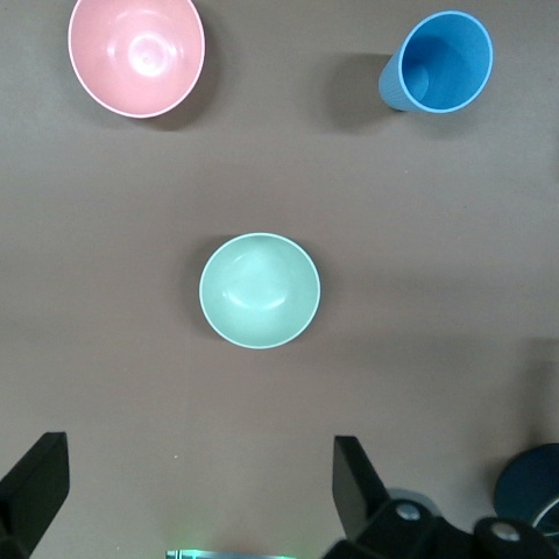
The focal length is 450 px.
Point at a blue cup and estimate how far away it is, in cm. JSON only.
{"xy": [437, 72], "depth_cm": 47.4}
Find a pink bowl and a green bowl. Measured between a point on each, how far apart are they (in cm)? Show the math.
Pink bowl: pixel (136, 51), depth ≈ 47.9 cm
Green bowl: pixel (259, 291), depth ≈ 55.4 cm
Difference in the image plane ≈ 29.1 cm
Depth difference = 55.4 - 47.9 = 7.5 cm
Total distance = √(difference in the image plane² + depth difference²) = √(29.1² + 7.5²) = 30.1 cm
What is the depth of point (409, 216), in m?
0.532
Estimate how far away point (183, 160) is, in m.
0.520
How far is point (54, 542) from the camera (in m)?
0.658
